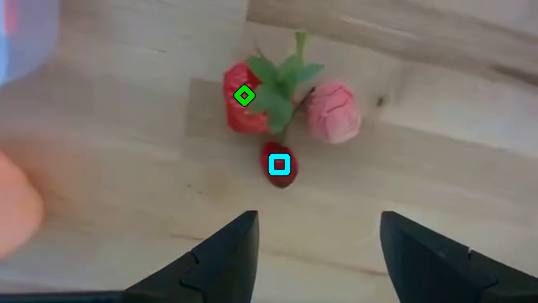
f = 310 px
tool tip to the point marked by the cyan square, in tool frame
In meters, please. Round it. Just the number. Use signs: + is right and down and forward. (-0.02, -0.01, 0.05)
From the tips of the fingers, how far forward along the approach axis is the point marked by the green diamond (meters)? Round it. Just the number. 0.04
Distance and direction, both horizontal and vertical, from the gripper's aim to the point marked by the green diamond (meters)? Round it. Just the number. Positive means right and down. (-0.03, -0.04)
